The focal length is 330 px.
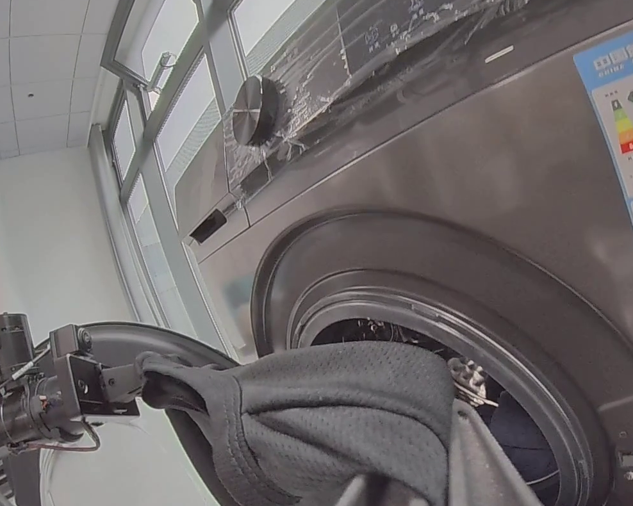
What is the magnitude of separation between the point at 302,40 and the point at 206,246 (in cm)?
30.1

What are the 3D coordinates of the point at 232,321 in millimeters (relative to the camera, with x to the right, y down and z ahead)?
(-117, 93, 475)

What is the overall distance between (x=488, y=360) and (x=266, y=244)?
0.23m

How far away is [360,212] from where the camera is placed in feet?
0.76

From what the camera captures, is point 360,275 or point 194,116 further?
point 194,116

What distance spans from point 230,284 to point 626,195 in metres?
0.41

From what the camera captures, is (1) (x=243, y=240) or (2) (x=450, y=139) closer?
(2) (x=450, y=139)

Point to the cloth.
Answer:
(340, 412)

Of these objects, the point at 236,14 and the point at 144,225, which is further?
the point at 144,225

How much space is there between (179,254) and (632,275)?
278.6 cm

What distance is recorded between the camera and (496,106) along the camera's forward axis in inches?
5.35

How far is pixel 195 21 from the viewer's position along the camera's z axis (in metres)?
1.79

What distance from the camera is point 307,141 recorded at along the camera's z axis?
23.8 centimetres

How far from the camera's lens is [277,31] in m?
1.35

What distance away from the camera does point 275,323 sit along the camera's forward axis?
15.45 inches

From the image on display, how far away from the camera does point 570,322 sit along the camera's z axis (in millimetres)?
144

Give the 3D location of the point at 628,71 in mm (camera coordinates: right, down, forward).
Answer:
(125, -78, 85)

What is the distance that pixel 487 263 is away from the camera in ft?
0.57
